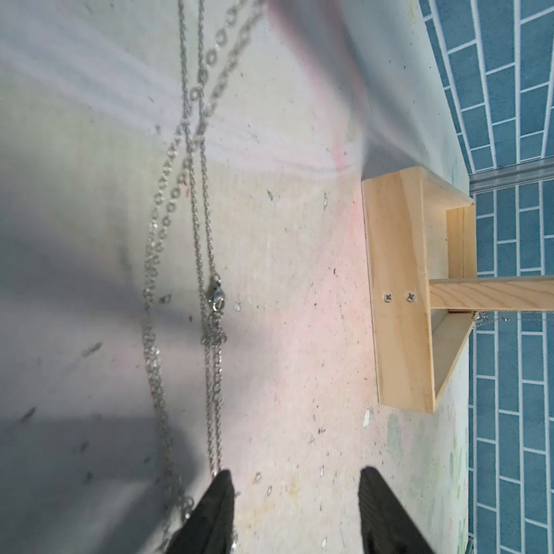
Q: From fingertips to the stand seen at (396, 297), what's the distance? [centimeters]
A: 14.0 cm away.
